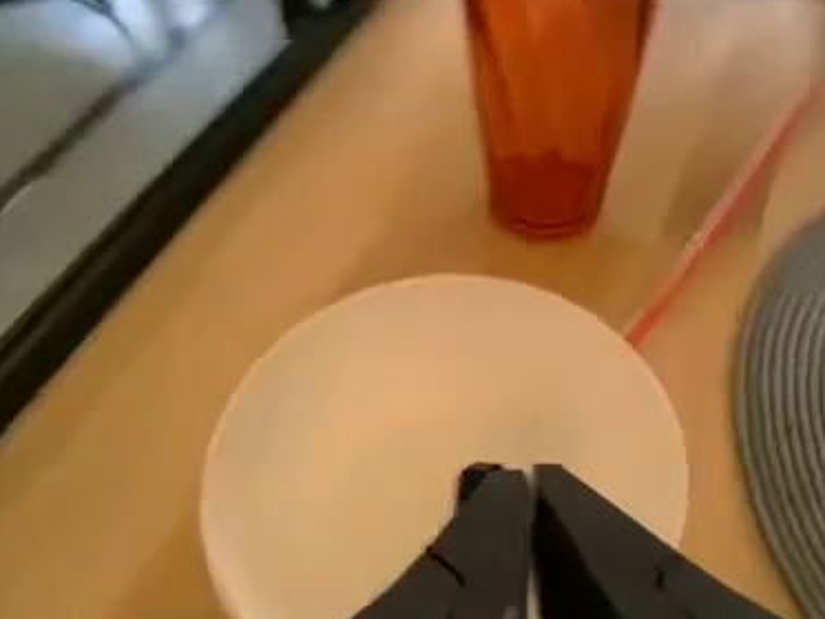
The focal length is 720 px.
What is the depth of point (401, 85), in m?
0.457
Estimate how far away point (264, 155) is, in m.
0.424
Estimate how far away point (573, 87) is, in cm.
30.6
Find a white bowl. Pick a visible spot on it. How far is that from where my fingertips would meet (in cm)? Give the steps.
Where the fingertips would meet: pixel (528, 499), depth ~ 11.0 cm
White bowl: pixel (445, 447), depth ~ 30.4 cm
Ahead = object depth - fingertip depth = 30.4 - 11.0 = 19.4 cm
Right of the fingertips ~ -1.7 cm
Down from the fingertips ~ 1.2 cm
Distance = sqrt(ahead**2 + right**2 + down**2) = sqrt(19.4**2 + (-1.7)**2 + 1.2**2) = 19.5 cm
